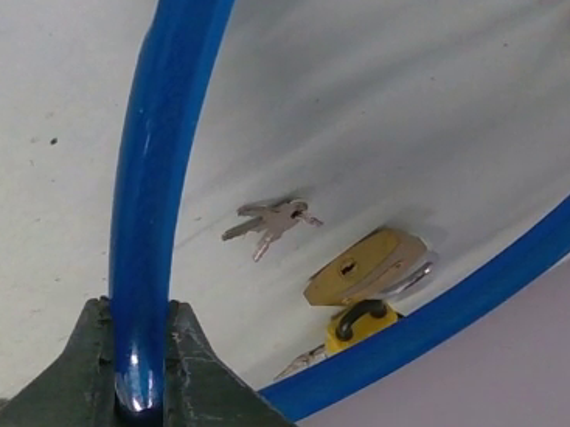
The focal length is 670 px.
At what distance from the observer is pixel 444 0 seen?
20.0 cm

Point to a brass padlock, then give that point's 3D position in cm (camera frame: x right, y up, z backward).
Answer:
(367, 266), at (3.9, -2.7, -35.0)

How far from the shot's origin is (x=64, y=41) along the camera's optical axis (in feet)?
0.431

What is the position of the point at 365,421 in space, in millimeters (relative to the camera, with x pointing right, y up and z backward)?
(91, -246, -815)

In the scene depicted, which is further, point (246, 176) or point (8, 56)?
point (246, 176)

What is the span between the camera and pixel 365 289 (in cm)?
37.2

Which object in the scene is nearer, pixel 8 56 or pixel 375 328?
pixel 8 56

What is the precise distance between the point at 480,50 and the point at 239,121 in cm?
9.2

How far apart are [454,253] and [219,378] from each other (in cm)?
40.3

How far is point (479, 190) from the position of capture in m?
0.380

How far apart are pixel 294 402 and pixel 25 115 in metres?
0.107

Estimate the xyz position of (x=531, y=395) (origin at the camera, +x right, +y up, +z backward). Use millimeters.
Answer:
(263, -199, -787)

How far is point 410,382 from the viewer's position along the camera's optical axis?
2.679 ft

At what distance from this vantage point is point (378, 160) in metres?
0.273

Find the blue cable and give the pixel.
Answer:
(154, 151)

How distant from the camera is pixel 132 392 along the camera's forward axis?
0.090 meters

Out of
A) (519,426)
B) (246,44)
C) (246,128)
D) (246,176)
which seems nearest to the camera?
(246,44)

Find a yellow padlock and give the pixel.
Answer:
[357, 322]

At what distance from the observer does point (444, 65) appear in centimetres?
23.4

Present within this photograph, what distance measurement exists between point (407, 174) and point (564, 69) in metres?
0.072
